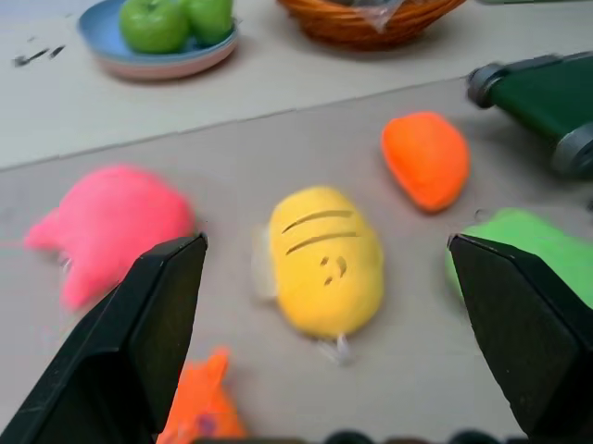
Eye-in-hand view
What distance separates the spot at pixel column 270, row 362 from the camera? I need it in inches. The camera is 8 in from the spot at pixel column 270, row 362.
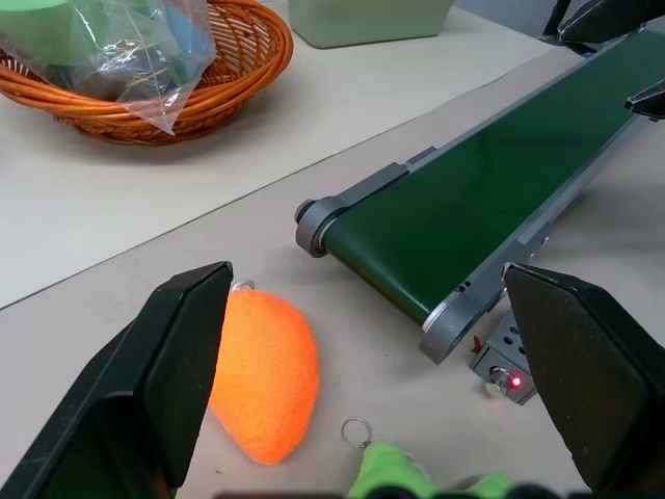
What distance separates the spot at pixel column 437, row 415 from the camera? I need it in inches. The camera is 9 in from the spot at pixel column 437, row 415.
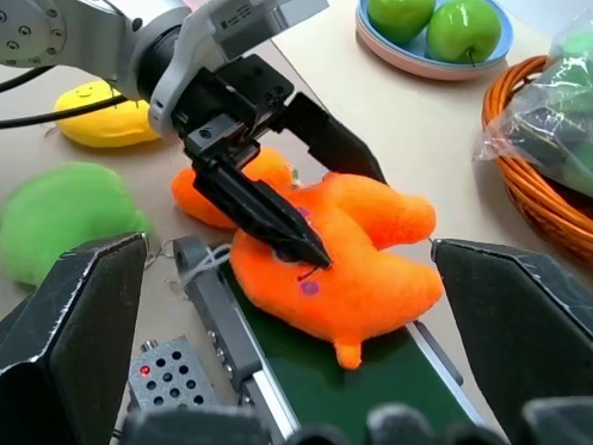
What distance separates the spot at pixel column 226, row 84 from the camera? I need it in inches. The camera is 9 in from the spot at pixel column 226, row 84.
